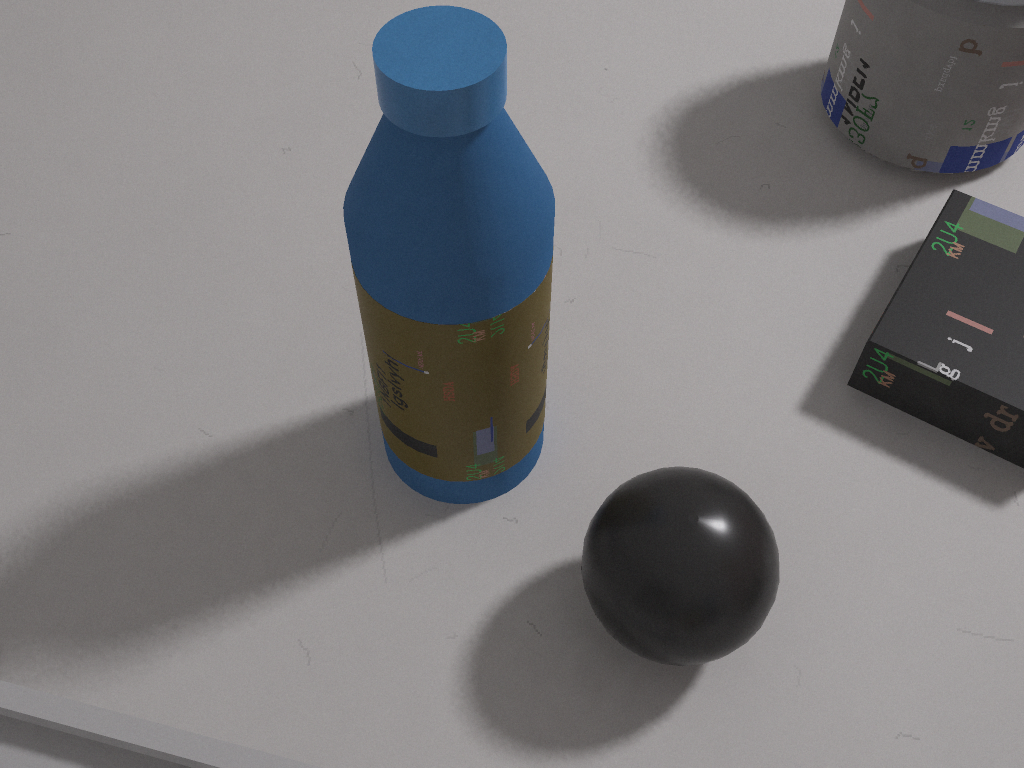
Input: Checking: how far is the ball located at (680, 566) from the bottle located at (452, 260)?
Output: 10.0 cm
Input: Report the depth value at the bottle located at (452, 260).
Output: 25.6 cm
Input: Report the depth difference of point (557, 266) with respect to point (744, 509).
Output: 11.9 cm
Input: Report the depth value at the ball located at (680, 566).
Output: 27.9 cm
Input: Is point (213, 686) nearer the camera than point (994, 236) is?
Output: yes
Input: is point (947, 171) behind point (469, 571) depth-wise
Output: yes
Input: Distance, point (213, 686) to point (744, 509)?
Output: 16.4 cm
